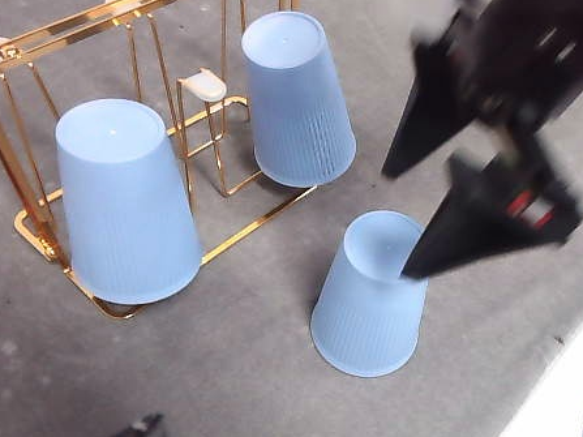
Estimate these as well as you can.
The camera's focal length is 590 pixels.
The light blue ribbed cup located at column 136, row 247 has a depth from the camera of 14.1 inches.
The maximum extent of the light blue ribbed cup located at column 136, row 247 is roughly 5.0 inches.
